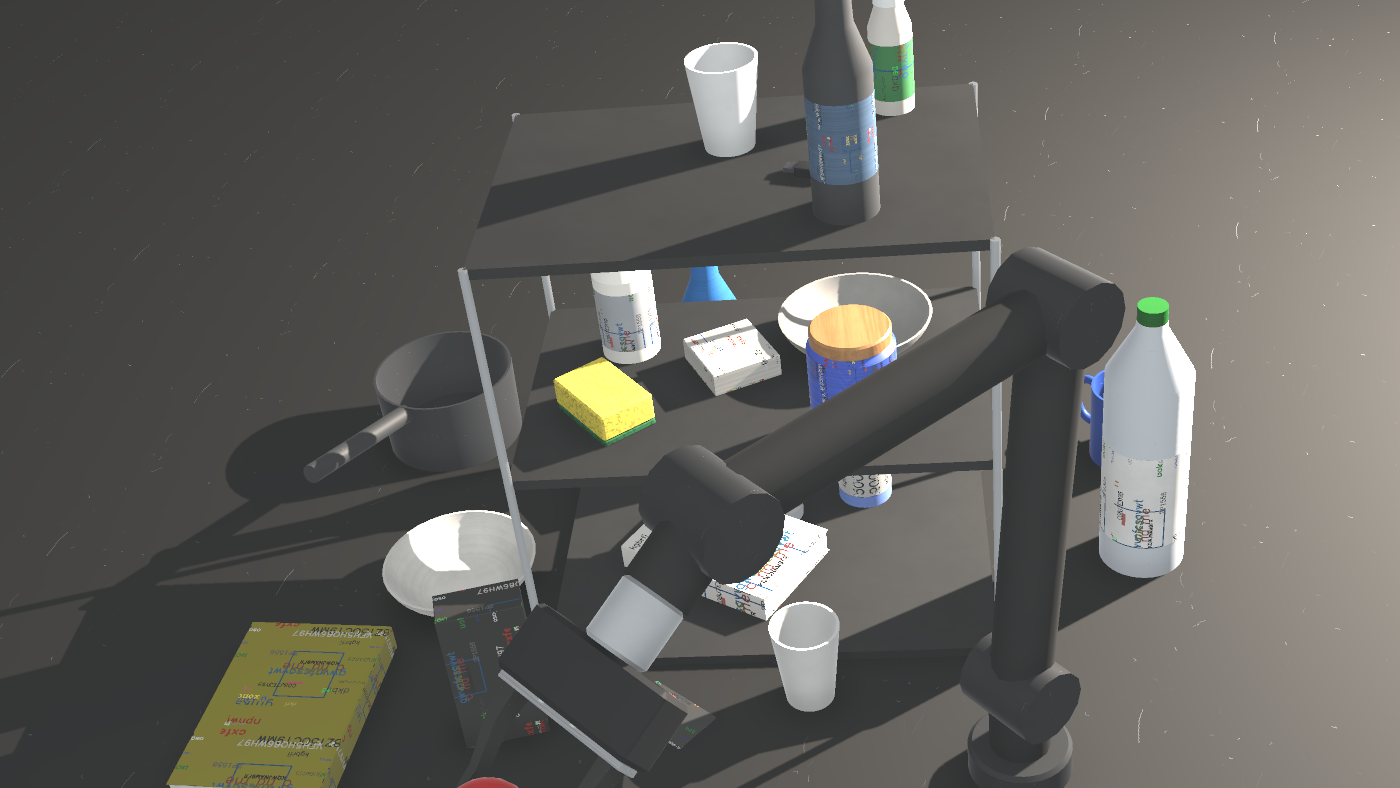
Measured from the camera, the sponge near <604, 401> is 1.70 metres away.
In this photo, of the bottle near <627, 315> and pixel <862, 62>, the one closer to the camera is pixel <862, 62>.
Looking through the camera, the box near <477, 650> is about 1.65 metres away.
From the sponge near <604, 401> to pixel <862, 62> it is 0.44 metres.
Pixel <334, 713> and the bottle near <627, 315> are 0.50 metres apart.
The camera sees pixel <484, 702> at a depth of 1.69 metres.
